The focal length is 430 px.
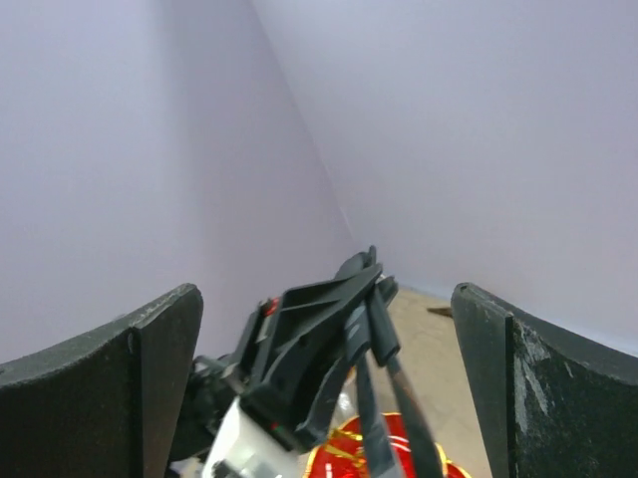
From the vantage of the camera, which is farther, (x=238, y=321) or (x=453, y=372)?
(x=238, y=321)

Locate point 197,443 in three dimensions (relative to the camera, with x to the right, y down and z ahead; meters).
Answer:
(-0.085, 0.144, 0.303)

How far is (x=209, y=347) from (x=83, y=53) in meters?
0.585

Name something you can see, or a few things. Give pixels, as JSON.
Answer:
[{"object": "stand", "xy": [379, 460]}]

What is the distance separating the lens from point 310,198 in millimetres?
1008

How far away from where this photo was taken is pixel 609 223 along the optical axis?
0.612m

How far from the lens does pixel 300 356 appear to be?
0.896ft

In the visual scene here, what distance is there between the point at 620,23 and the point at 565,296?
0.449 m

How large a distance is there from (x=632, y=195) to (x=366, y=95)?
1.515 ft

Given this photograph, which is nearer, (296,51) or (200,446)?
(200,446)

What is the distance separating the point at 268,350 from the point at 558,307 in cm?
67.8

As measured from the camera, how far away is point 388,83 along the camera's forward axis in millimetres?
753

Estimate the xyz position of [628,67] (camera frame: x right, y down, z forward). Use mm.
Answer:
(357, -198, 486)

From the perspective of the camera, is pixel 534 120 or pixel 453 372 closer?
pixel 534 120

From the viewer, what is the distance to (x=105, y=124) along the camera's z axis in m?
0.723

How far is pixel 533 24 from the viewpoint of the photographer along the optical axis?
20.94 inches

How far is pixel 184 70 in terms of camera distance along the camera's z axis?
2.572 feet

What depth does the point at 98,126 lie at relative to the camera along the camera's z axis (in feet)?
2.356
